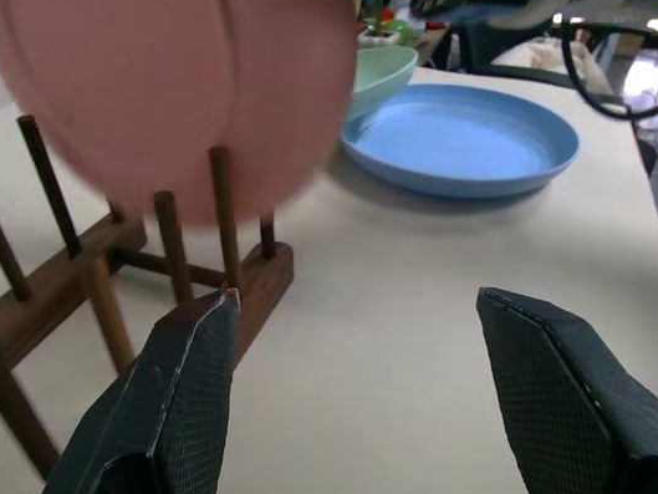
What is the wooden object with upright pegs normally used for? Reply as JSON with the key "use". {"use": "holding dishes upright"}
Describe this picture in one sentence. A gripper's two dark jaws are over a white table that has a wooden rack, a pink plate, a blue plate and a light green bowl.
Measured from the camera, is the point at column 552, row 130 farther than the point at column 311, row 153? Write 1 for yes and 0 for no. 1
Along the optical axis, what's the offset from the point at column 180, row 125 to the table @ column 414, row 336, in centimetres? 5 centimetres
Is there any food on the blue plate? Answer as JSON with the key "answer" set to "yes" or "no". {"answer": "no"}
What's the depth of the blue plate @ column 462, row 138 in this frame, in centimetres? 44 centimetres
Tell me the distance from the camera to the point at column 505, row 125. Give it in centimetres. 46 centimetres
